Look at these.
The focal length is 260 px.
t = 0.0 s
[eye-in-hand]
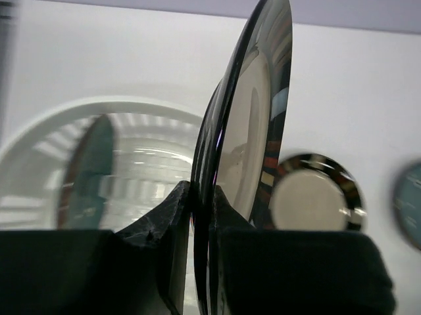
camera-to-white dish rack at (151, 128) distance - 49.7 centimeters
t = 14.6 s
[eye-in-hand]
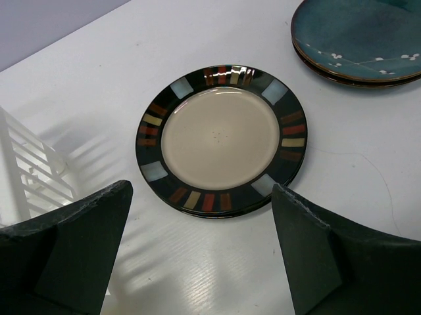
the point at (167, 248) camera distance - 31.3 centimeters
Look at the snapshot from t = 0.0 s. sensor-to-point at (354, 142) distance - 57.0 centimeters
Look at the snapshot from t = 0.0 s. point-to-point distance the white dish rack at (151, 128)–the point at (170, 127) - 3.7 centimeters
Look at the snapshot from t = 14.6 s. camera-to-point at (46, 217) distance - 9.2 centimeters
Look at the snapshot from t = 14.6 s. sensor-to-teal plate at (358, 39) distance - 39.3 centimeters
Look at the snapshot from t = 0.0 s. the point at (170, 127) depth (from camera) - 50.6 centimeters
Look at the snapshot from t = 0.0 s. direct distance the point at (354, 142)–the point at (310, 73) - 18.3 centimeters
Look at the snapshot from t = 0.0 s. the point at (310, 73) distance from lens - 58.3 centimeters
